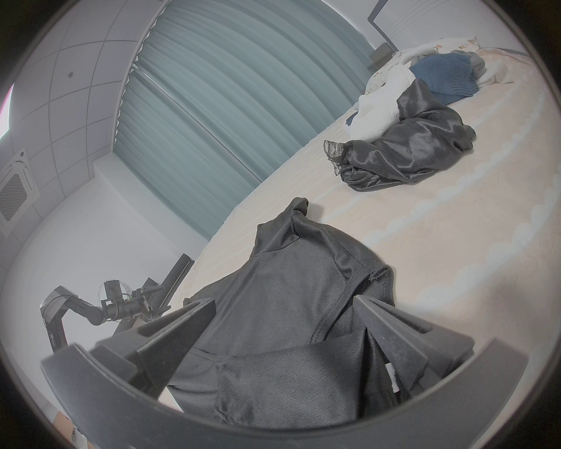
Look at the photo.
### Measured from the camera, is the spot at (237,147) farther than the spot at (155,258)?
No.

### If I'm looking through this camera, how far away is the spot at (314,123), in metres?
1.20

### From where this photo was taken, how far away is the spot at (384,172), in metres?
0.16

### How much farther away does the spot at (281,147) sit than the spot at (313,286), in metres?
1.24

